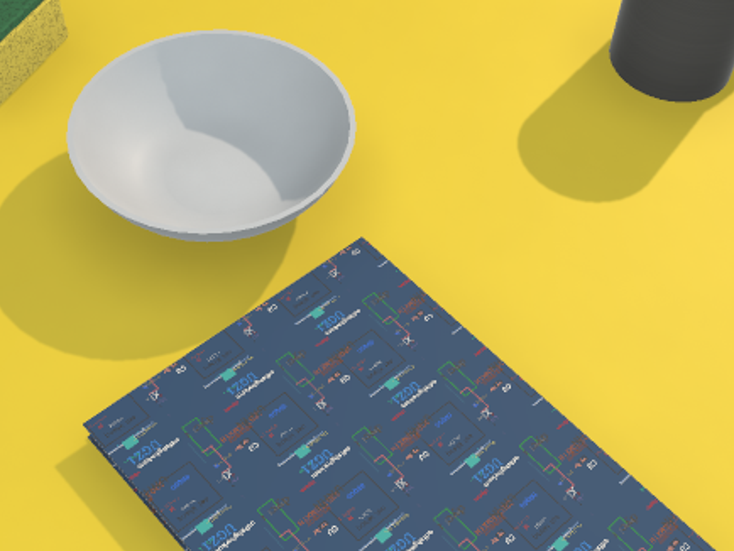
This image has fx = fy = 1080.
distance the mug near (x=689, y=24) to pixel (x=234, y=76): 246mm
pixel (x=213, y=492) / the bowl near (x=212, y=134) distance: 215mm
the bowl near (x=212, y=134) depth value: 586mm
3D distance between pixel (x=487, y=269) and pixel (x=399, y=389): 91mm
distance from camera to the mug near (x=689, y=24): 574mm
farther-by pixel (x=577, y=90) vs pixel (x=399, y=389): 138mm
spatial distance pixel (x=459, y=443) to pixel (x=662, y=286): 145mm
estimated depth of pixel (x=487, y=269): 540mm
